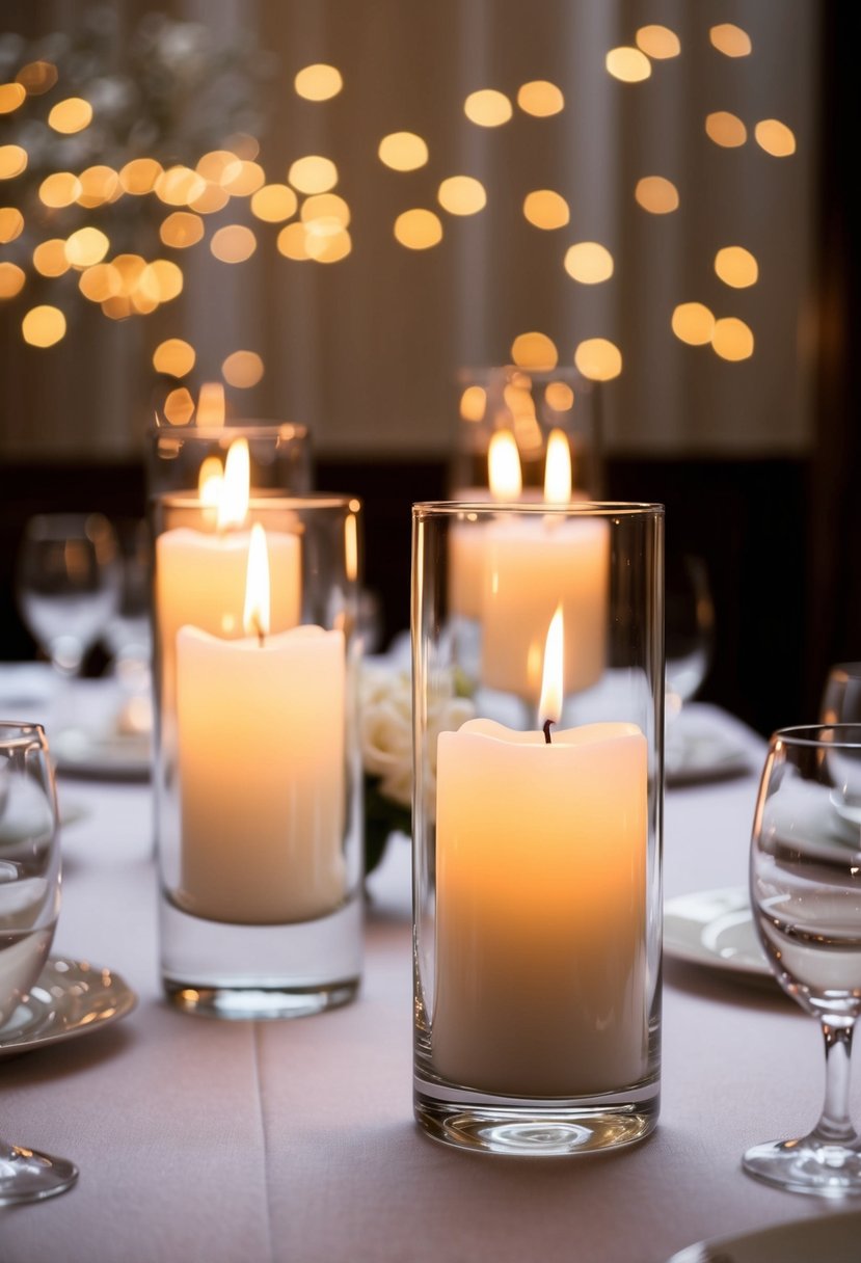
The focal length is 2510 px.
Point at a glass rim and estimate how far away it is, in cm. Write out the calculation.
Position in the image: (537, 508)
Edges: (413, 508), (663, 508)
Span in the image = 663 − 413 = 250 px
Actual span ≈ 8.1 cm
Depth = focal length × actual span / span in the image = 2510 × 8.1 / 250 = 81.3 cm
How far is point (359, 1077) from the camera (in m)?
0.88
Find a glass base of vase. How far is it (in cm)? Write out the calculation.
Position in the image: (535, 1126)
Edges: (420, 1123), (654, 1128)
Span in the image = √((654 − 420)² + (1128 − 1123)²) = 234 px
Actual span ≈ 7.5 cm
Depth = focal length × actual span / span in the image = 2510 × 7.5 / 234 = 80.4 cm
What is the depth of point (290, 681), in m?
0.97
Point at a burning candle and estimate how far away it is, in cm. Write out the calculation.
Position in the image: (542, 904)
Edges: (538, 1097), (557, 615)
Span in the image = √((557 − 538)² + (1097 − 615)²) = 482 px
Actual span ≈ 15.6 cm
Depth = focal length × actual span / span in the image = 2510 × 15.6 / 482 = 81.2 cm
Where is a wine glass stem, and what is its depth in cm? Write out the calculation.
Position in the image: (837, 1082)
Edges: (835, 1144), (838, 1018)
Span in the image = √((838 − 835)² + (1144 − 1018)²) = 126 px
Actual span ≈ 3.9 cm
Depth = focal length × actual span / span in the image = 2510 × 3.9 / 126 = 77.7 cm
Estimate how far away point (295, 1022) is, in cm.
94.5
